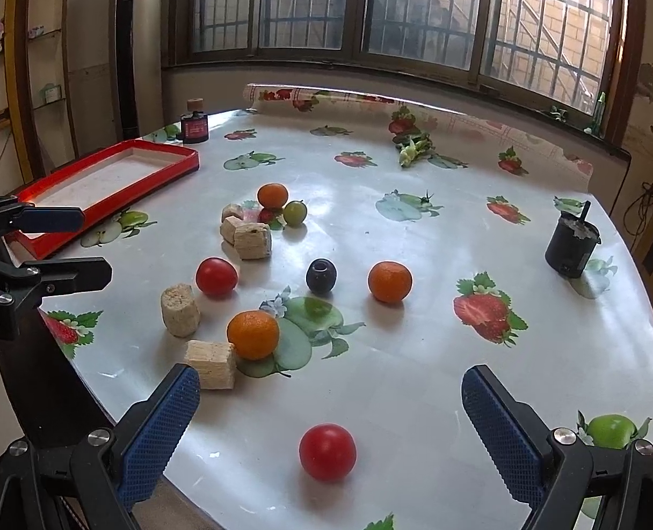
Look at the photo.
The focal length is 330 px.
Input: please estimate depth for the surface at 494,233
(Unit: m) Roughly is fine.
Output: about 0.39 metres
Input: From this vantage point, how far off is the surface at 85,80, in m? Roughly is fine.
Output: about 1.55 metres
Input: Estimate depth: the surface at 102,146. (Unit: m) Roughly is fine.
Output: about 1.87 metres
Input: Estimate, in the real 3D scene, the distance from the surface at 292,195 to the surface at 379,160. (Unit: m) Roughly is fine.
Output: about 0.22 metres
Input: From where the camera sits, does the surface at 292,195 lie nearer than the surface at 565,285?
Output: no
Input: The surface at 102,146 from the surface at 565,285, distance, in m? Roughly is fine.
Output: about 2.60 metres
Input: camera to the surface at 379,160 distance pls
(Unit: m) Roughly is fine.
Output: about 0.56 metres
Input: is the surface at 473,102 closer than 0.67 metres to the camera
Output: no
